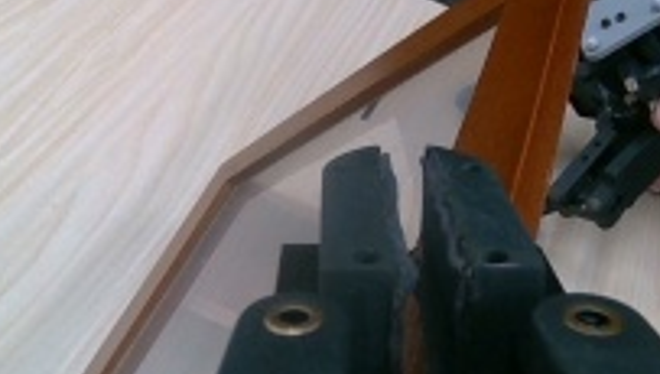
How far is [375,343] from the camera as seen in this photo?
3.20 inches

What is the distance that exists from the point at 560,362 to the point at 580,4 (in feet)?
0.391

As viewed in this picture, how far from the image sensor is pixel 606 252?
40.9 centimetres

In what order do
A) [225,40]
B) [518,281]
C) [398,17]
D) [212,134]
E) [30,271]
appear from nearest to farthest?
[518,281] → [30,271] → [212,134] → [225,40] → [398,17]

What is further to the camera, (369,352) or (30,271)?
(30,271)

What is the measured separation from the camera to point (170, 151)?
0.398 meters

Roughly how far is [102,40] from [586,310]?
1.368 feet

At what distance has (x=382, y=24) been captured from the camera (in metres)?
0.501

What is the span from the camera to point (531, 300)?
0.253 feet

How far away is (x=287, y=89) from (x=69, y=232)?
0.529ft

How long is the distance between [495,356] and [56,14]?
0.435 metres

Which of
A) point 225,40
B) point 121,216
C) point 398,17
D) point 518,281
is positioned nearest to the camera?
point 518,281

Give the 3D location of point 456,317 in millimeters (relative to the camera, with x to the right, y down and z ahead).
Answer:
(14, 15, 80)

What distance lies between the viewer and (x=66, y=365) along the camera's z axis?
0.314m

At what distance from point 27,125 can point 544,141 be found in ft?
1.096

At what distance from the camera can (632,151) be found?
1.159 ft

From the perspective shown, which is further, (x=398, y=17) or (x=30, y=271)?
(x=398, y=17)

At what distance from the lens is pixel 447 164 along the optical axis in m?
0.108

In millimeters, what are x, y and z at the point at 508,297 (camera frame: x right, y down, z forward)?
(19, 12, 77)

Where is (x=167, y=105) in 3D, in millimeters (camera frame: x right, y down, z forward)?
(-96, -48, 419)

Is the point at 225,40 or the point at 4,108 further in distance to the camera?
the point at 225,40

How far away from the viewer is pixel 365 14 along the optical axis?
1.656 feet

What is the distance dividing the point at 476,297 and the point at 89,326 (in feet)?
0.932
